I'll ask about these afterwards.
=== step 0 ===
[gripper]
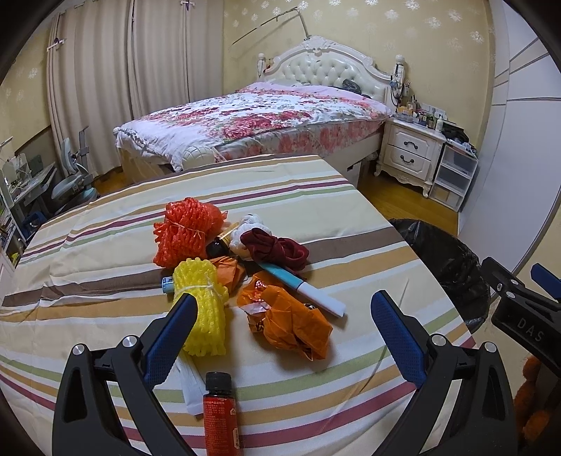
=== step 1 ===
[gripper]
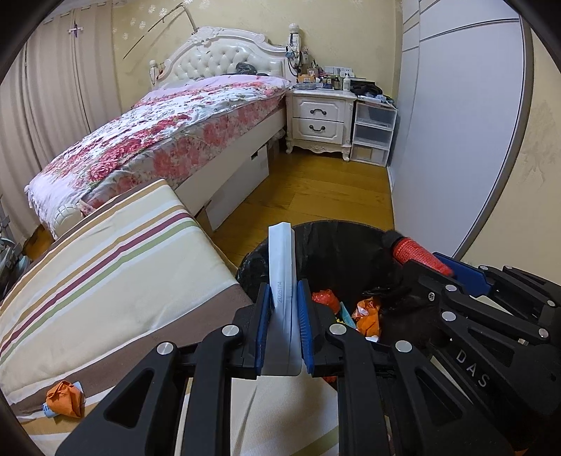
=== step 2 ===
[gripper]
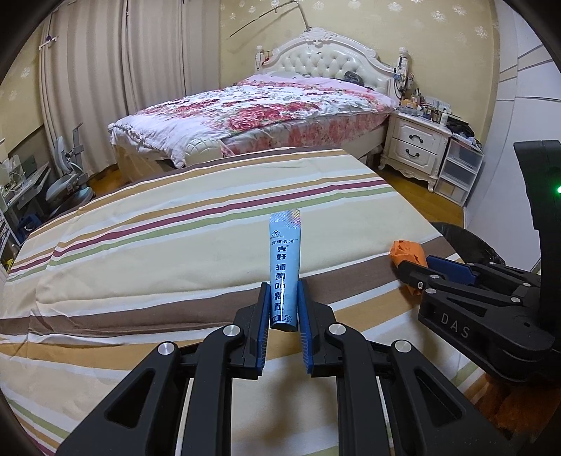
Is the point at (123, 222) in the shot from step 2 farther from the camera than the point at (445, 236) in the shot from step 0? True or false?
false

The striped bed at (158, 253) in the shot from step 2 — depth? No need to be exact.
20 centimeters

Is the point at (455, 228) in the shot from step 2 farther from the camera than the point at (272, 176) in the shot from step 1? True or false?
false

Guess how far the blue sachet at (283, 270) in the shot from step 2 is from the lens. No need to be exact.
12 centimeters

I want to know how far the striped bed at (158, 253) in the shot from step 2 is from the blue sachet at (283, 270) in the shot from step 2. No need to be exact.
16 centimeters

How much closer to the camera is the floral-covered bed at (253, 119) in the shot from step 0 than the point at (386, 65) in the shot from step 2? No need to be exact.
65 centimeters

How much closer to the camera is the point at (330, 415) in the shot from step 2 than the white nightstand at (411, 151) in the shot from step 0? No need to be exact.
134 centimeters

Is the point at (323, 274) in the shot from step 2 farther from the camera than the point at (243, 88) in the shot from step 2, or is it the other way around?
the point at (243, 88) in the shot from step 2

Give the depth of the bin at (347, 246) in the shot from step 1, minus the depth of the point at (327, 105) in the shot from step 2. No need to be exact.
-51 centimeters

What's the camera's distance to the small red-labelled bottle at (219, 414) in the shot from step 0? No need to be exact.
10 centimeters

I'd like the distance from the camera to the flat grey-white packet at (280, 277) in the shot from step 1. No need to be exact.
12 centimeters

